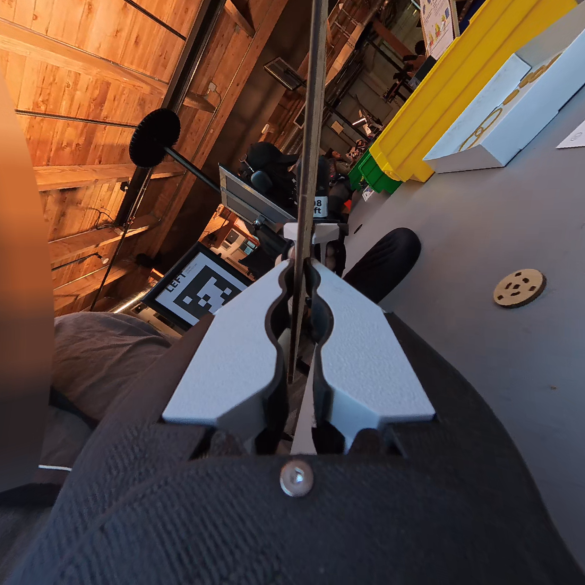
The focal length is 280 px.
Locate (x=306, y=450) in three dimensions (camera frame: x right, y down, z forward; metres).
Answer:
(0.013, 0.135, 0.245)

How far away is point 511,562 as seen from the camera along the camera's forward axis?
0.041 meters

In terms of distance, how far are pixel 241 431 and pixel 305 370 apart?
825mm

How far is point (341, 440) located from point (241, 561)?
182 millimetres

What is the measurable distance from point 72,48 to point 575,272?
3930mm

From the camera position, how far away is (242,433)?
7.1 centimetres

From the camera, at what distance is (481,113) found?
0.385 m

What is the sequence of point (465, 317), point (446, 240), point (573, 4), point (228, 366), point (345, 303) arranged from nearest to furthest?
1. point (228, 366)
2. point (345, 303)
3. point (465, 317)
4. point (446, 240)
5. point (573, 4)

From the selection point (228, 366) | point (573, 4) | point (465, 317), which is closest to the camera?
point (228, 366)

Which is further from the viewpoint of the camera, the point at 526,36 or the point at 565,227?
the point at 526,36

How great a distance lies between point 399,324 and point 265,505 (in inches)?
2.47

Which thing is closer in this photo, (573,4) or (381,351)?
(381,351)

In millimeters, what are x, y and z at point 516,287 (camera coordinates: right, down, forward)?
(128, -3, 155)

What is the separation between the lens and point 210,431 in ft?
0.209

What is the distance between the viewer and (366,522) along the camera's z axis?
46 mm

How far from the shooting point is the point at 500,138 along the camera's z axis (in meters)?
0.246

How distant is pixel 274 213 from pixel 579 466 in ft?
2.569

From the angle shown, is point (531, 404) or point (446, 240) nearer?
point (531, 404)

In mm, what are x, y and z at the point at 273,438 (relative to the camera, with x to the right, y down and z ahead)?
(-19, 149, 294)

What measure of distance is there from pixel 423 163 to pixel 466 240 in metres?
0.269

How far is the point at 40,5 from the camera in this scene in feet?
7.091

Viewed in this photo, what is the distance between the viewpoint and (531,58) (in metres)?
0.345

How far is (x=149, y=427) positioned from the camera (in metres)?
0.065
